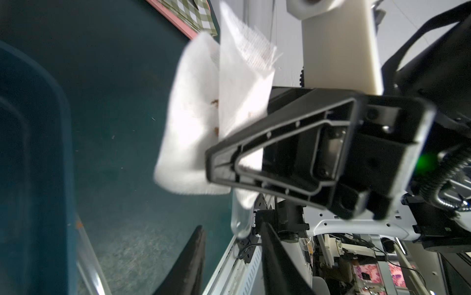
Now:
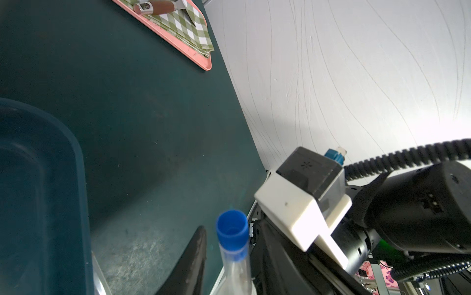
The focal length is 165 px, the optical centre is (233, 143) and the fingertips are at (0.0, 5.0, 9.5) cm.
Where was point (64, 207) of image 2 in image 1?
[48, 167]
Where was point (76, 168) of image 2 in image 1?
[60, 120]
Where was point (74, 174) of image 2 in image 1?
[58, 128]
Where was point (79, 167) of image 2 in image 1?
[63, 120]
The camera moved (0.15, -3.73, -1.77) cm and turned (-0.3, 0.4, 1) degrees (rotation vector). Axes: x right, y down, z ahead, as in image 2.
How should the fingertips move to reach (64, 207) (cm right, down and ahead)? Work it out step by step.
Same point in image 1: (48, 167)
Lens distortion: small
With the camera's turn undone = (48, 167) rotated by (0.3, -0.4, -1) degrees = (46, 170)
Disparity in y = 170 - 207 = -37 px
Pixels from centre = 170 - 143 = 27 px
Depth = (focal length * move down - pixels from centre * move ahead) / disparity = (165 * (-3.73) - 27 * (-1.77)) / (-37) = (-615.45 - (-47.79)) / (-37) = -567.66 / (-37) = 15.3 cm
Right of the camera ≈ -15.7 cm
Down from the camera ≈ 5.6 cm
From the fingertips = (right, down, depth) - fingertips = (-15.7, 5.6, 15.3) - (0.0, 5.0, 9.5) = (-15.7, 0.6, 5.8) cm
Is that point where the fingertips would close? no
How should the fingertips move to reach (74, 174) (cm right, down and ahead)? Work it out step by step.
Same point in image 1: (58, 128)
Lens distortion: small
With the camera's turn undone = (58, 128) rotated by (0.3, -0.4, -1) degrees = (55, 130)
Disparity in y = 130 - 174 = -44 px
Pixels from centre = 130 - 143 = -13 px
Depth = (focal length * move down - pixels from centre * move ahead) / disparity = (165 * (-3.73) - (-13) * (-1.77)) / (-44) = (-615.45 - 23.01) / (-44) = -638.46 / (-44) = 14.5 cm
Right of the camera = (x - centre x) * depth / focal length = (74 - 233) * 14.5 / 165 = -14.0 cm
Down from the camera = (y - centre y) * depth / focal length = (174 - 143) * 14.5 / 165 = 2.7 cm
From the fingertips = (right, down, depth) - fingertips = (-14.0, 2.7, 14.5) - (0.0, 5.0, 9.5) = (-14.0, -2.3, 5.0) cm
Is that point where the fingertips would close? no
